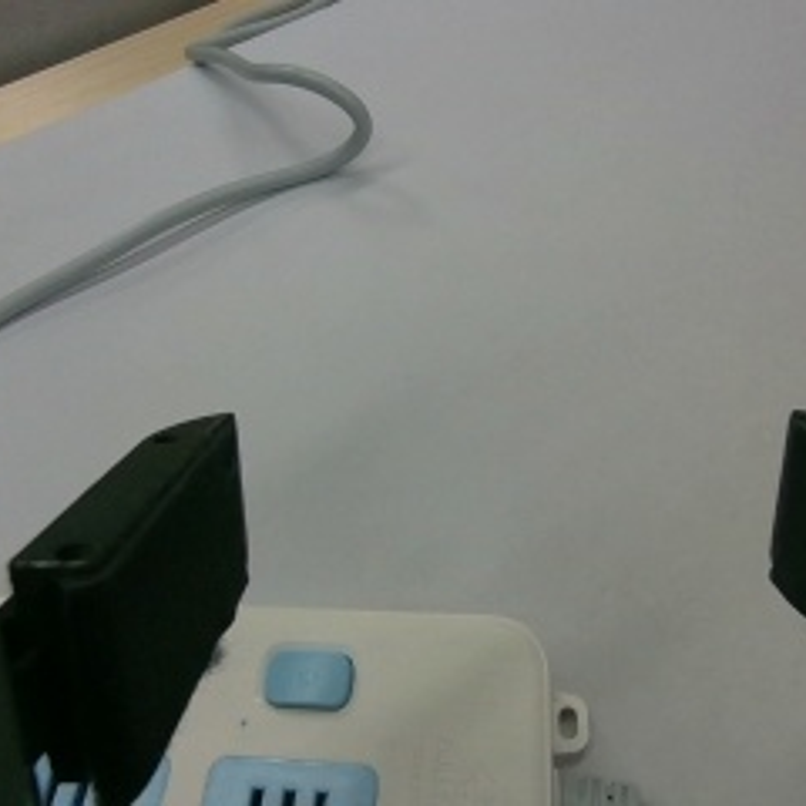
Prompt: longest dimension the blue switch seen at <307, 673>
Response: I'd put the blue switch seen at <307, 673> at 1.8 centimeters.

